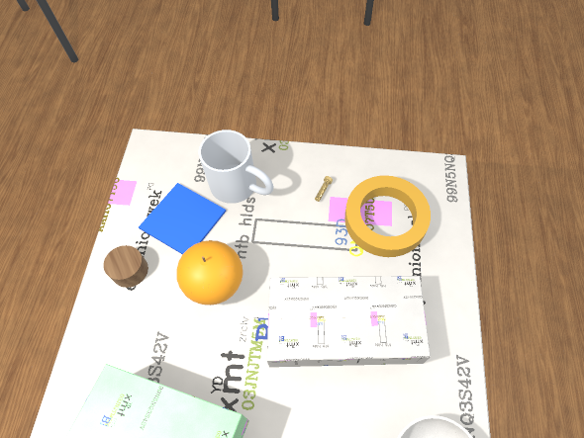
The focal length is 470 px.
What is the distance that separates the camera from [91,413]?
470 millimetres

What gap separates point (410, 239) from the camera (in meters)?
0.600

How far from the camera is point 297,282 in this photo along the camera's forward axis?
1.842ft

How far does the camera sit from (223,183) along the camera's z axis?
2.016 feet

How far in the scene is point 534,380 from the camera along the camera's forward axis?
1.252 meters

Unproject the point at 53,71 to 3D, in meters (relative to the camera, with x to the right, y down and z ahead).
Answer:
(-0.886, -0.551, 1.829)

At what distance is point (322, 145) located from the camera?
2.307 ft

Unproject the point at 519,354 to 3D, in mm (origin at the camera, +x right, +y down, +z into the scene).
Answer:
(645, 386, 1286)

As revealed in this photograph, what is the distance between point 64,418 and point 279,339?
0.819 ft

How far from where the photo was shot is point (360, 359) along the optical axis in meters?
0.520

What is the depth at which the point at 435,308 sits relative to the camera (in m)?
0.580

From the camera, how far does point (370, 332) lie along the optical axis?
0.530 metres

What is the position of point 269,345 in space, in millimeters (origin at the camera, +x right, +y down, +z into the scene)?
(-24, 142, 527)
